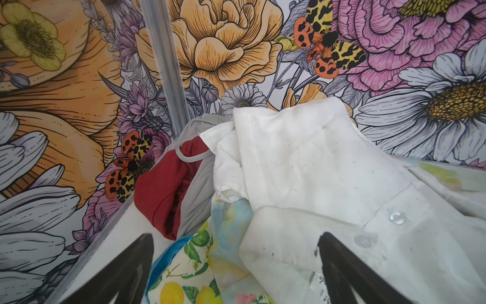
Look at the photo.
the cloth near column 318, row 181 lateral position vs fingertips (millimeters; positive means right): 96
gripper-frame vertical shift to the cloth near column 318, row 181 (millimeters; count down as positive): 35
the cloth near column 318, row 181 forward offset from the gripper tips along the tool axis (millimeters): 98
